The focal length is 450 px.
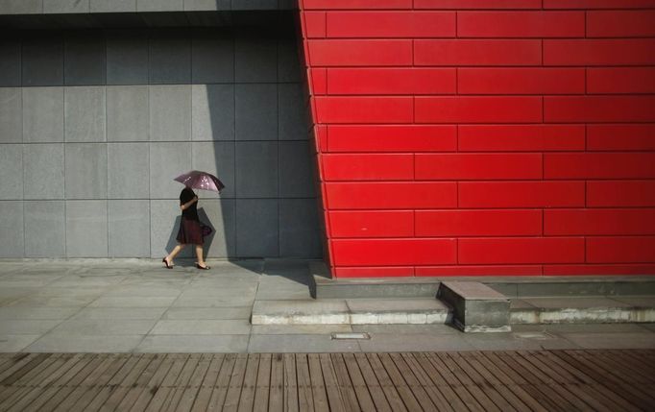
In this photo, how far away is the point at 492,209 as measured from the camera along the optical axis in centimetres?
744

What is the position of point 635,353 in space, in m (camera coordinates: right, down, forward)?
(3.62, 1.74, 5.26)

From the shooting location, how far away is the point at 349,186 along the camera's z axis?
290 inches

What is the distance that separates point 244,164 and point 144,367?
6.85 meters

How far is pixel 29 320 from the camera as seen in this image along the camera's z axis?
6383 millimetres

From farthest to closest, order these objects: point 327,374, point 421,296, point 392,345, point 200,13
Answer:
point 200,13, point 421,296, point 392,345, point 327,374

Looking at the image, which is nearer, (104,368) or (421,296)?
(104,368)

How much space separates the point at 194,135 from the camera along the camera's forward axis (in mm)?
11039

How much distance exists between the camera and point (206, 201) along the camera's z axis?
11.0 meters

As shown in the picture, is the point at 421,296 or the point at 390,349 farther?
the point at 421,296

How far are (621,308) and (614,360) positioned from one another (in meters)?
1.78

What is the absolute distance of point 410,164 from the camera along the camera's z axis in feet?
24.2

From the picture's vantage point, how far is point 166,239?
11016mm

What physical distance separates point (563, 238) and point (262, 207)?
21.8ft

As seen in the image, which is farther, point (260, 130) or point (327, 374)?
point (260, 130)

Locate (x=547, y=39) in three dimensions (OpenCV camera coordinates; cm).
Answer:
(364, -275, 740)

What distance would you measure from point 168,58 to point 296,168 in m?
4.14

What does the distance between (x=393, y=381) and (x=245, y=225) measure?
723 cm

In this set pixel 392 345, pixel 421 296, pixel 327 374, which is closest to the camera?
pixel 327 374

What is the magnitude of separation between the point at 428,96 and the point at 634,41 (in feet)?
11.6

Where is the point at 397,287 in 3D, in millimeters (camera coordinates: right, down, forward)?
(1105, 1295, 7102)

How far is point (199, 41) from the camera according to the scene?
11.0 m

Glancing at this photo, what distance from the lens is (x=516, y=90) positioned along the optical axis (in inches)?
291
